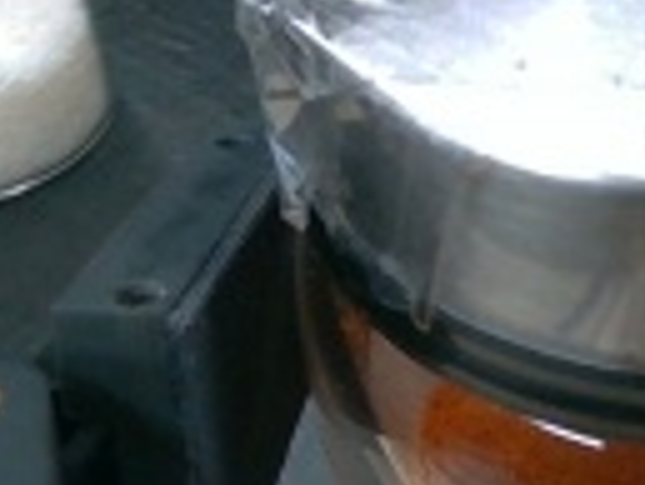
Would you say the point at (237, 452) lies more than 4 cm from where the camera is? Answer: Yep
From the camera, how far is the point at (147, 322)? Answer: About 7.3 cm
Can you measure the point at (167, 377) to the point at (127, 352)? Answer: About 0.3 cm
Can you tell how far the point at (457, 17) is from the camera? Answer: About 6.2 cm
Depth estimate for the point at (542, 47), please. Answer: About 6.0 cm
